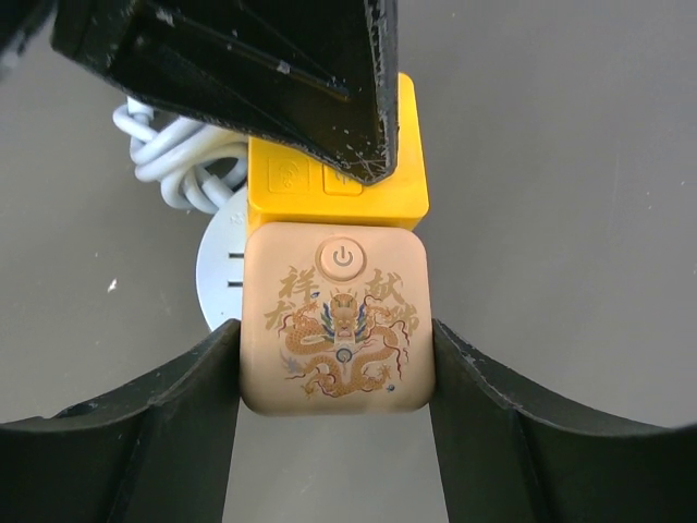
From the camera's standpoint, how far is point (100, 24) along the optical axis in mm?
81

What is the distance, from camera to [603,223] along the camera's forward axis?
0.839ft

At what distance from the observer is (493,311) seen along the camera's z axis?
24.3 cm

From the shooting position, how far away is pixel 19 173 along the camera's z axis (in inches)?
8.08

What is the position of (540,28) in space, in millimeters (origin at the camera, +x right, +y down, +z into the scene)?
(115, -141, 252)

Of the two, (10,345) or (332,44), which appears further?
(10,345)

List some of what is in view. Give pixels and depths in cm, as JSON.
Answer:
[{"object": "yellow cube plug", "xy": [339, 180], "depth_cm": 13.7}, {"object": "round pale socket", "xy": [223, 278], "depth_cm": 19.6}, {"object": "dragon", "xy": [339, 320], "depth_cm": 11.9}]

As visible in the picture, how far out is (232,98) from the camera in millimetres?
107

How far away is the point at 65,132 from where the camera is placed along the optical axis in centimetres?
20.9

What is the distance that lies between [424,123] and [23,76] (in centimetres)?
20.4

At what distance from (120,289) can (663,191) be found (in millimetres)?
320

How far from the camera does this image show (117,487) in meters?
0.058

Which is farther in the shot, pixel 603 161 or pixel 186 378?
pixel 603 161

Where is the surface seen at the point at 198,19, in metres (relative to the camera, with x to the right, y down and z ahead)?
(-0.031, -0.050, 0.086)

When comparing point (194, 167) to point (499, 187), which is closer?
point (194, 167)

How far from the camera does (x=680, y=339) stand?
10.34 inches

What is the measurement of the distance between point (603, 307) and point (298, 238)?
0.702 feet

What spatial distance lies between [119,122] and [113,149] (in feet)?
0.065
